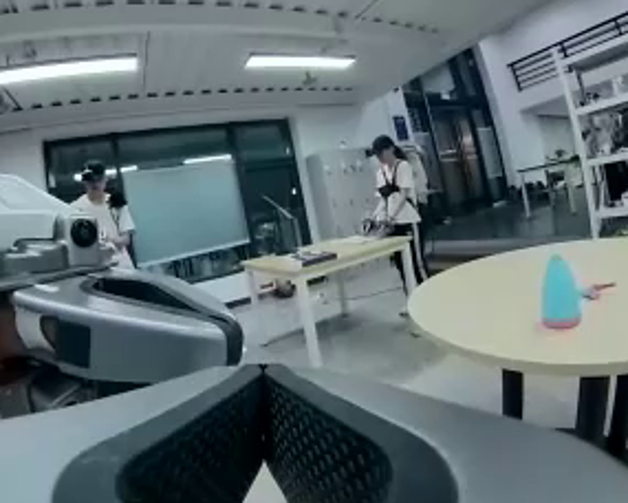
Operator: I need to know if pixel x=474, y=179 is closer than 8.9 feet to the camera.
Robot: No
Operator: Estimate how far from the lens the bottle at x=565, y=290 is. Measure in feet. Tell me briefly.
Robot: 2.1 feet from the camera.
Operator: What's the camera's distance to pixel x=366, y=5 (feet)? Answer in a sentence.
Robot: I'd estimate 8.7 feet.
